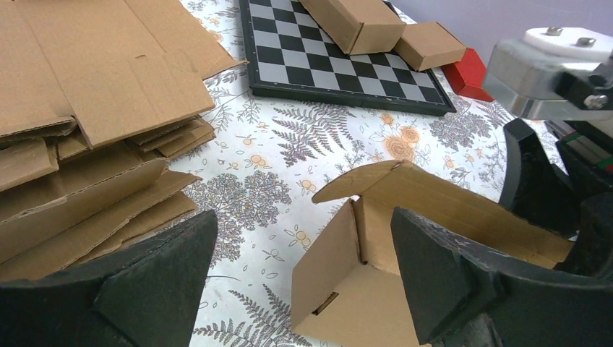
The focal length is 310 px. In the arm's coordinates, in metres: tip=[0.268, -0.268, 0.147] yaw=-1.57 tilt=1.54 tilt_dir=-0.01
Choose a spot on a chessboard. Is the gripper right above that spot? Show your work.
Chessboard: at (301, 69)
Spot straight below the gripper: (255, 298)
Gap right in the image ≈ 0.026 m
Gap up in the image ≈ 0.291 m
Image right, in the arm's axes = (cos(yaw), sin(yaw)) = (cos(-1.57), sin(-1.57)) = (0.001, -1.000)
Image up, in the arm's axes = (-sin(yaw), cos(yaw)) = (1.000, 0.001)
Move = gap right × image right + gap up × image up = 0.026 × (0.001, -1.000) + 0.291 × (1.000, 0.001) = (0.291, -0.026) m
Target = tip + move = (0.268, -0.268) + (0.291, -0.026) = (0.559, -0.294) m
Distance to move = √(0.291² + (-0.026)²) = 0.292 m
Lined up (within 0.02 m)? 0.292 ≥ 0.02, so no
